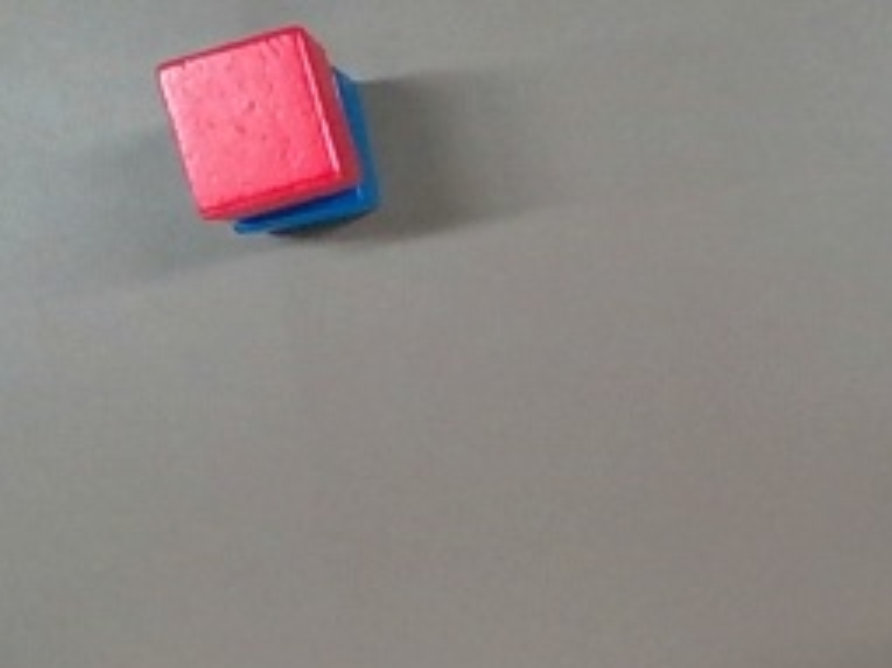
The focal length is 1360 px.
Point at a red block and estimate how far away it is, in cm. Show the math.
Pixel: (260, 113)
Edges: (178, 149), (342, 100)
Span in pixels = √((342 - 178)² + (149 - 100)²) = 171 px
Actual span ≈ 5.5 cm
Depth = focal length × actual span / span in pixels = 1360 × 5.5 / 171 = 43.7 cm
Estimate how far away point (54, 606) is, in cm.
57.0
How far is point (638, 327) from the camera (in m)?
0.53
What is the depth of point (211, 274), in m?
0.54
